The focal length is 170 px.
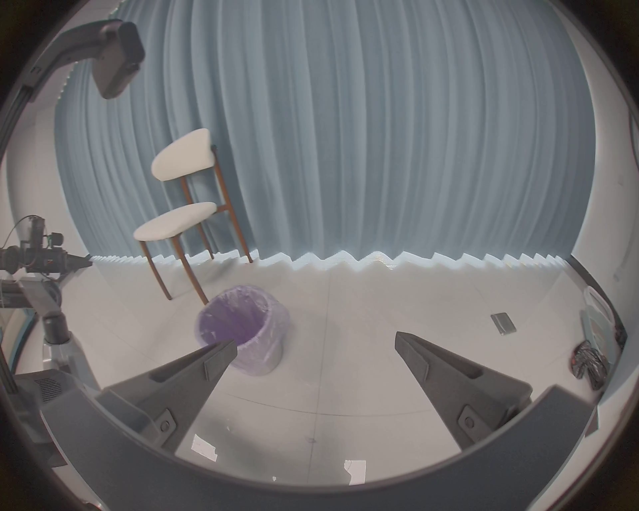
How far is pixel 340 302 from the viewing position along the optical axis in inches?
29.49

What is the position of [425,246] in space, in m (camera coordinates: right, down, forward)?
(0.606, -0.052, 0.883)

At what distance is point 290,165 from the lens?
74.9cm

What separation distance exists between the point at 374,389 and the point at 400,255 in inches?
30.45

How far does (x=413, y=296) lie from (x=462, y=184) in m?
0.608

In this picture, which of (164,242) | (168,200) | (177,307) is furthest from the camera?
(164,242)

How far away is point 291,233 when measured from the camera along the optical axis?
0.900 meters

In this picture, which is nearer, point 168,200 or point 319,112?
point 319,112

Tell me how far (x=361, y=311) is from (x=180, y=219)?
83.8 centimetres

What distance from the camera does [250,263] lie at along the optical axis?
1059 millimetres

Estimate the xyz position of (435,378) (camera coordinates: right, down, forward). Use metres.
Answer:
(0.052, 0.055, 0.057)

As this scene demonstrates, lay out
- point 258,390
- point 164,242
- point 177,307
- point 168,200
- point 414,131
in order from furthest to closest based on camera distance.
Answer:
point 164,242
point 168,200
point 177,307
point 414,131
point 258,390

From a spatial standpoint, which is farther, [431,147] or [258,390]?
[431,147]

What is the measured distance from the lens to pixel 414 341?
79 mm

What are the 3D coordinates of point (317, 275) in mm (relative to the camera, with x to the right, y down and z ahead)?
(-9, 106, 917)

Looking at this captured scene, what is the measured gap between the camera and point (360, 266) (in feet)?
3.127

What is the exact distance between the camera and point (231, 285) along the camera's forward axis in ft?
2.940

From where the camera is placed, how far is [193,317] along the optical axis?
2.334 feet

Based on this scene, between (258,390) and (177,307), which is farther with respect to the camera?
(177,307)

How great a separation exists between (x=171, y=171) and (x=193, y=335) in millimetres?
844

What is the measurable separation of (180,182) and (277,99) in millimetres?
788

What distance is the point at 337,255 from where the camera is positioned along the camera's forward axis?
40.57 inches

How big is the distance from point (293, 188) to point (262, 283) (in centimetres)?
52.0
